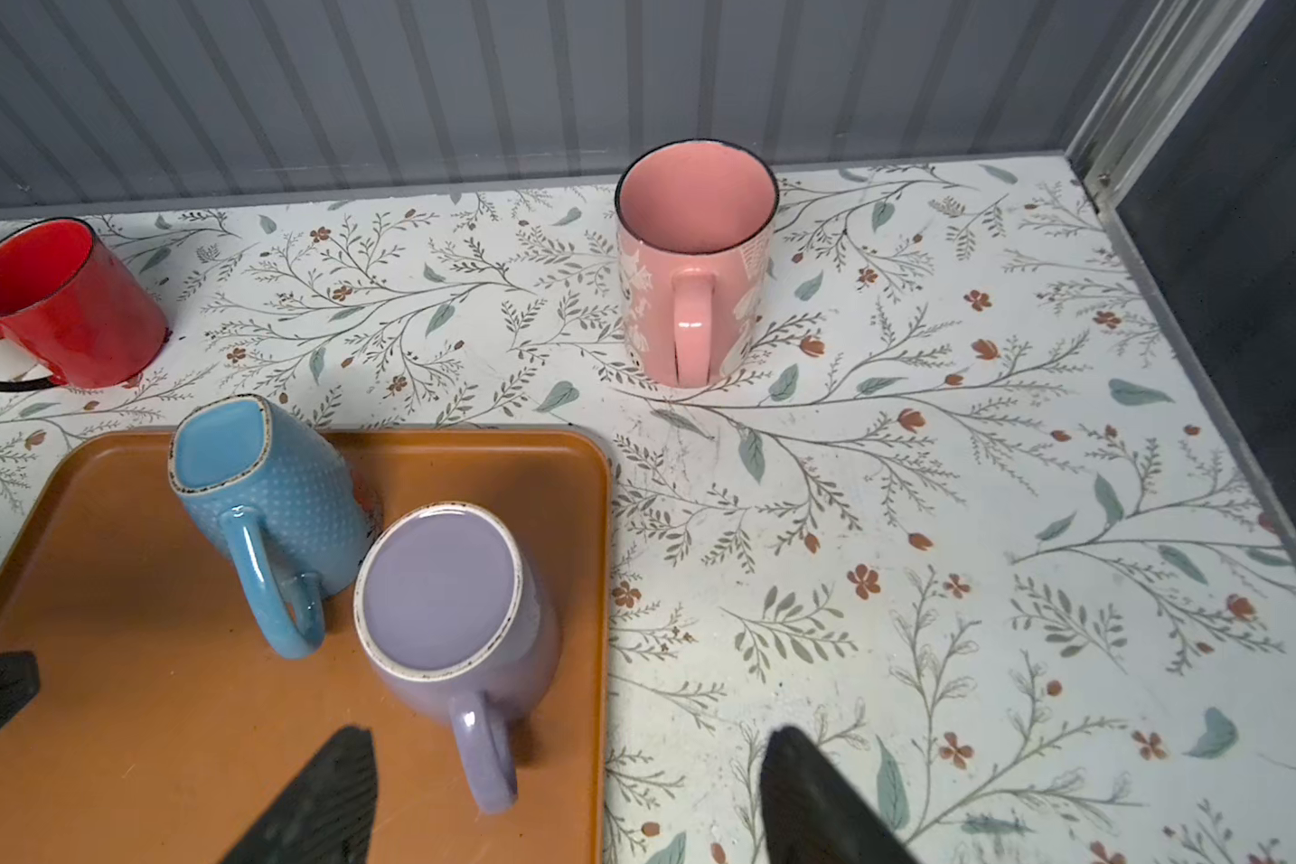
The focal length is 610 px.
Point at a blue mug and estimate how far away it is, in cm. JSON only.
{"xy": [261, 480], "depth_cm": 28.5}
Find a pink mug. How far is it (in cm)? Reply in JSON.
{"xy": [695, 197], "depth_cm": 37.0}
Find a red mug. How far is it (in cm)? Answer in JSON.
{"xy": [32, 269], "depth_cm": 44.2}
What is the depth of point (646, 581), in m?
0.34
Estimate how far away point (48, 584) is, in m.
0.38
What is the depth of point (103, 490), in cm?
41.3
